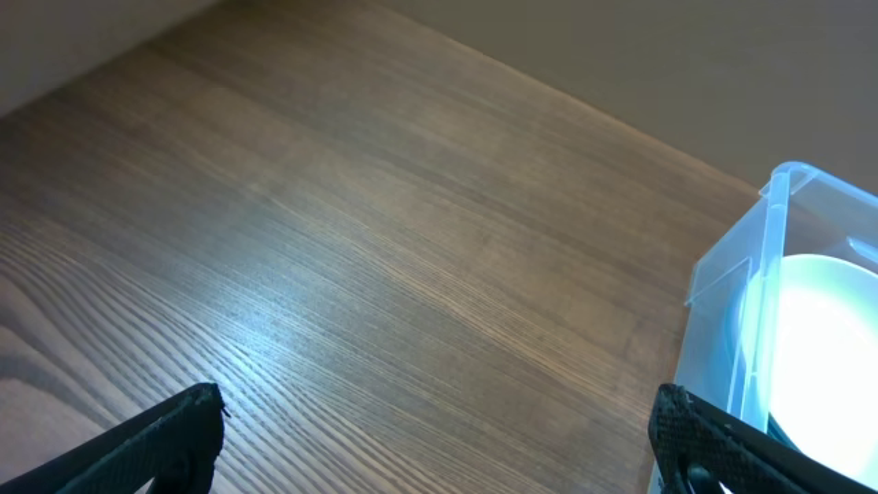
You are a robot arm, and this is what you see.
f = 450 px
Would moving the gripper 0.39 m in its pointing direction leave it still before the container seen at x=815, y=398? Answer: No
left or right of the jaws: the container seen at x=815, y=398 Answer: My answer: right.
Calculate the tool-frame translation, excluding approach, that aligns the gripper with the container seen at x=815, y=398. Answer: Move 0.323 m to the right and 0.211 m down.
